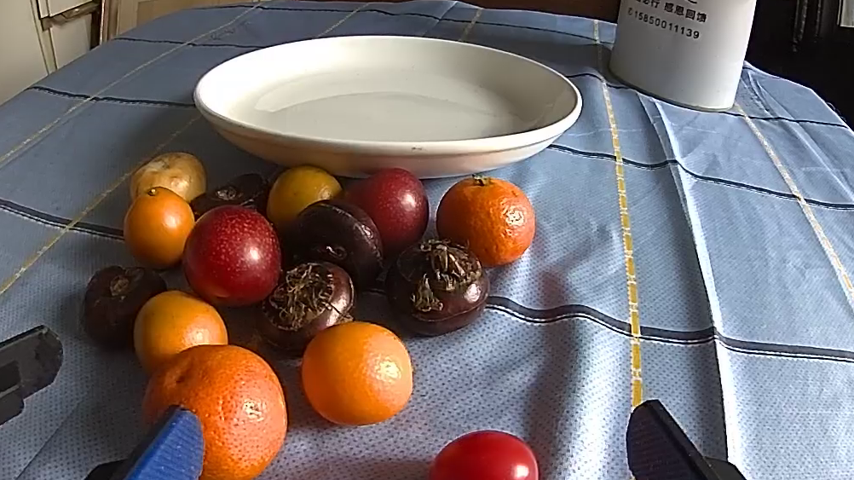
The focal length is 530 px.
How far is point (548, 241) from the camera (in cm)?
26.4
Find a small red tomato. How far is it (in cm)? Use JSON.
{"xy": [482, 477], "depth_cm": 13.9}
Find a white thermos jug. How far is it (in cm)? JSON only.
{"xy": [686, 11], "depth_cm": 39.0}
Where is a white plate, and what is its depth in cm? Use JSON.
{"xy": [425, 107], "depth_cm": 37.6}
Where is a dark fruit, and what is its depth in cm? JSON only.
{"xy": [435, 284], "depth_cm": 20.3}
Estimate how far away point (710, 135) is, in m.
0.391
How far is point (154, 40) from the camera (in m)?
0.559
